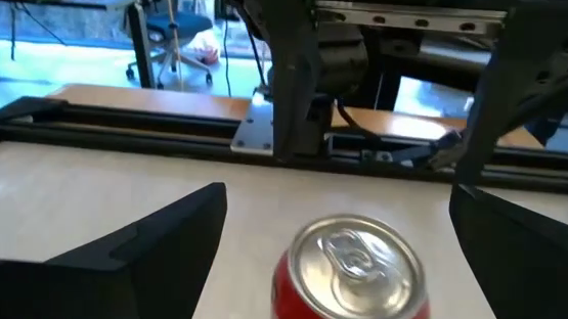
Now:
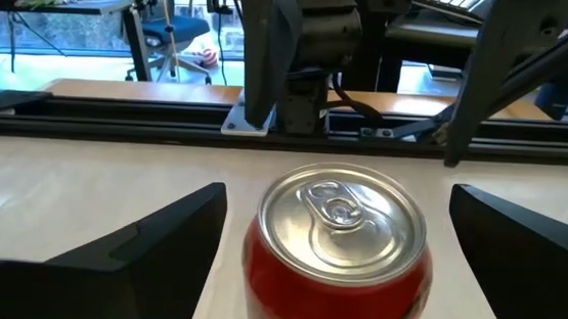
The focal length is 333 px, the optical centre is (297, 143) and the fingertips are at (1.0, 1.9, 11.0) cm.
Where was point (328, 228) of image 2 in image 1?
[346, 277]
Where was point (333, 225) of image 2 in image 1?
[350, 275]
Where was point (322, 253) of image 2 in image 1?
[342, 300]
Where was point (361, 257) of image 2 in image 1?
[374, 305]
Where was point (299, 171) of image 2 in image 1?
[321, 219]
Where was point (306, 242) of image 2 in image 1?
[329, 290]
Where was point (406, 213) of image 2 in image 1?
[410, 264]
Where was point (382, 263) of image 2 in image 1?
[391, 311]
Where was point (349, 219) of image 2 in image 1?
[364, 270]
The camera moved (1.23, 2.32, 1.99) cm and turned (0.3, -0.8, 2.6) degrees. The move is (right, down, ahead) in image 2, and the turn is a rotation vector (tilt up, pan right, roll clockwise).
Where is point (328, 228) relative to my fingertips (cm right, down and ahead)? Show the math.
In image 1: (346, 277)
Lens distortion: small
Without the rotation = (346, 277) rotated by (-0.3, 0.8, -2.6) degrees = (357, 277)
Shift in y = 277 - 228 = 49 px
Pixels from centre = 277 - 143 = 134 px
Depth = (focal length * move down - pixels from centre * move ahead) / shift = (333 * 2.32 - 134 * 1.99) / 49 = (772.56 - 266.66) / 49 = 505.9 / 49 = 10.3 cm
Right of the camera = (x - centre x) * depth / focal length = (328 - 297) * 10.3 / 333 = 1.0 cm
Down from the camera = (y - centre y) * depth / focal length = (228 - 143) * 10.3 / 333 = 2.6 cm
Offset = (right, down, depth) - fingertips = (1.0, 2.6, 10.3) - (1.0, 1.9, 11.0) = (0.0, 0.7, -0.7) cm
Is that point where the fingertips would close? yes
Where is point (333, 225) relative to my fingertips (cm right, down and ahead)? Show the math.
In image 1: (350, 275)
Lens distortion: small
Without the rotation = (350, 275) rotated by (-0.3, 0.8, -2.6) degrees = (361, 275)
Shift in y = 275 - 225 = 50 px
Pixels from centre = 275 - 143 = 132 px
Depth = (focal length * move down - pixels from centre * move ahead) / shift = (333 * 2.32 - 132 * 1.99) / 50 = (772.56 - 262.68) / 50 = 509.88 / 50 = 10.2 cm
Right of the camera = (x - centre x) * depth / focal length = (333 - 297) * 10.2 / 333 = 1.1 cm
Down from the camera = (y - centre y) * depth / focal length = (225 - 143) * 10.2 / 333 = 2.5 cm
Offset = (right, down, depth) - fingertips = (1.1, 2.5, 10.2) - (1.0, 1.9, 11.0) = (0.1, 0.6, -0.8) cm
Is that point where the fingertips would close? yes
